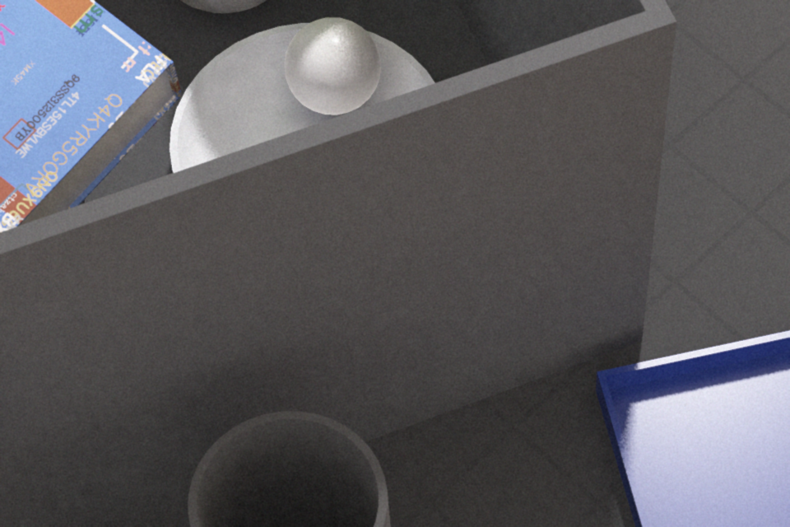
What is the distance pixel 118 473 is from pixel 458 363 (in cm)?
13.5

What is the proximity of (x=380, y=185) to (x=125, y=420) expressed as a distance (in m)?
0.140

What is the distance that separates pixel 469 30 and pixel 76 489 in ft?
0.916

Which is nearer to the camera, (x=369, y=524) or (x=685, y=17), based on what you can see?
(x=369, y=524)

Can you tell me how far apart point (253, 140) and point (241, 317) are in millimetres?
194

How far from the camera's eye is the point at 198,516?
34.20 inches

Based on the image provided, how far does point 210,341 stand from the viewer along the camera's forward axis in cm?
88.1

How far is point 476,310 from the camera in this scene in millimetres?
937

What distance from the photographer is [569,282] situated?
94.5cm

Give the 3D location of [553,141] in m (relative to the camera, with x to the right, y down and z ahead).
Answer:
(0.053, -0.041, 0.855)

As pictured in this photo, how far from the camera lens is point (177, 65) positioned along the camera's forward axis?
1081mm

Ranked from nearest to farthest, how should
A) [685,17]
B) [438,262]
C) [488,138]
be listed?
1. [488,138]
2. [438,262]
3. [685,17]

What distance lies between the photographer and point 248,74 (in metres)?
1.061

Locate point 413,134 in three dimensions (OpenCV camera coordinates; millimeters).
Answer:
(6, -41, 818)

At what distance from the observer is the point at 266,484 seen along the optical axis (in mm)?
920

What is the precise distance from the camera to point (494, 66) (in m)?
0.814

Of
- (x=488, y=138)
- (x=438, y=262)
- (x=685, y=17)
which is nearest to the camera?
(x=488, y=138)

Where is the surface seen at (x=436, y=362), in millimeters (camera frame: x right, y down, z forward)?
(16, 37, 960)

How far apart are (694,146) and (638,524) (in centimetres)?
17.8

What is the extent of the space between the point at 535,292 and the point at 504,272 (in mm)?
27

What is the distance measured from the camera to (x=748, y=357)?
3.281 feet

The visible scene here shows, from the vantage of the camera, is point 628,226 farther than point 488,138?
Yes
